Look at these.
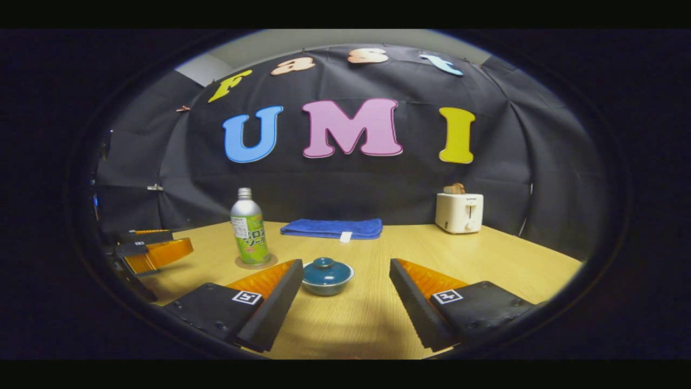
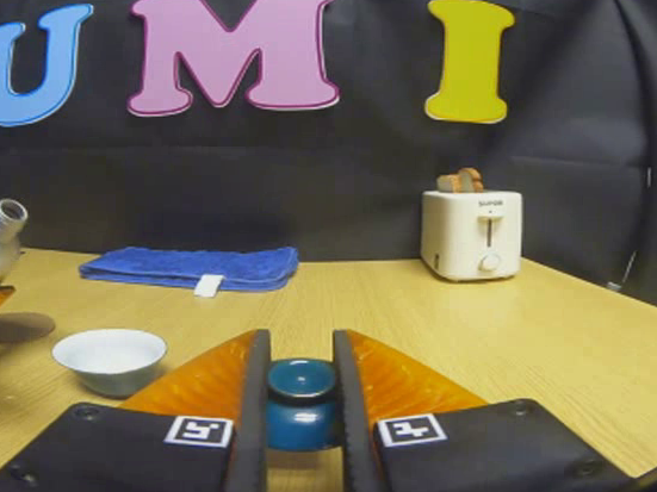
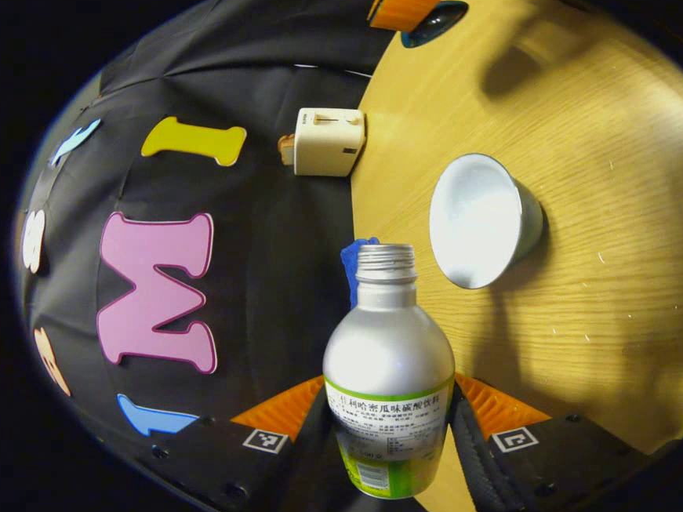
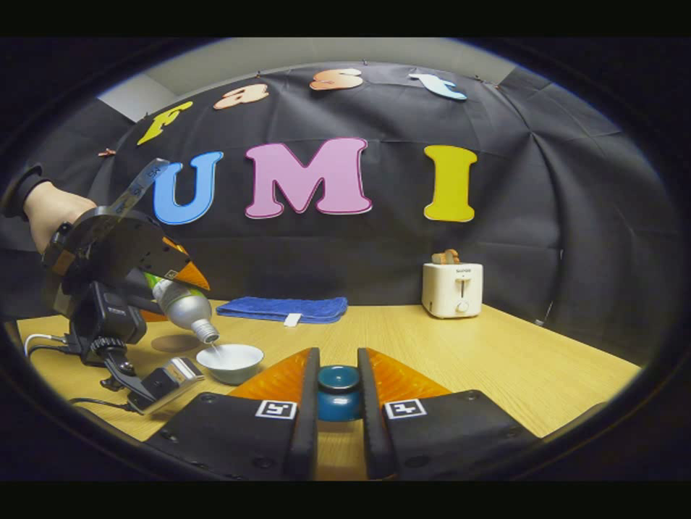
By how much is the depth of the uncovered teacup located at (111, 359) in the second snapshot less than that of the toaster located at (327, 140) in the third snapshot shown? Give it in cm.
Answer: 23.1 centimetres
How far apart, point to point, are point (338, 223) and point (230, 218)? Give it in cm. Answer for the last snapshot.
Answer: 34.3 centimetres
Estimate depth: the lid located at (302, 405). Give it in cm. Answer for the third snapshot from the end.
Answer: 10.7 centimetres
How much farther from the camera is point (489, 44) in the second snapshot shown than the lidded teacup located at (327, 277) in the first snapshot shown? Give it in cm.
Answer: 32.1 centimetres
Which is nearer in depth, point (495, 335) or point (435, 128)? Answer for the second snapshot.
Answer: point (495, 335)
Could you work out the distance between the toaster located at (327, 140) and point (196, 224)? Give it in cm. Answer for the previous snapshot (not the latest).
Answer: 32.1 centimetres
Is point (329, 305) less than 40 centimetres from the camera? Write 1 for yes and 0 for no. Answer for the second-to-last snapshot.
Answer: 0
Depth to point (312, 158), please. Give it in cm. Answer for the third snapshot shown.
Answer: 51.3 centimetres
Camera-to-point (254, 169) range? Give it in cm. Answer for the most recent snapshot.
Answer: 57.3 centimetres
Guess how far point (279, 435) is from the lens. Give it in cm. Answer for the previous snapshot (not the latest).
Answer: 7.0 centimetres
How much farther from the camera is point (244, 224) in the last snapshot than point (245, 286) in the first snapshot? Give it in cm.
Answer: 53.7 centimetres
